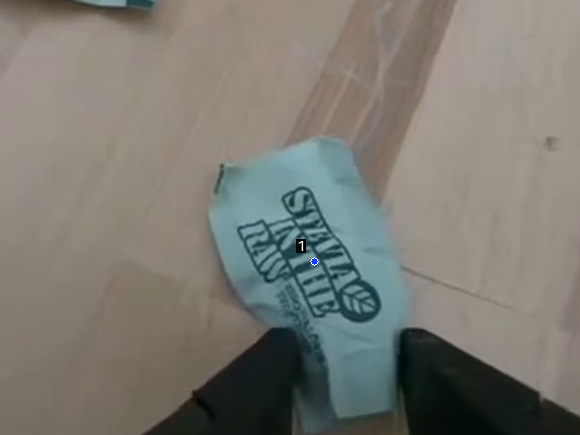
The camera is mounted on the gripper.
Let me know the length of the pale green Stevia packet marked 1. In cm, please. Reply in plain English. Measured along its longest side, the pale green Stevia packet marked 1 is about 5.6 centimetres.
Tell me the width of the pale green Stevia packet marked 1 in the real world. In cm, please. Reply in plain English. To fit around the pale green Stevia packet marked 1, the fingers should spread 3.2 centimetres.
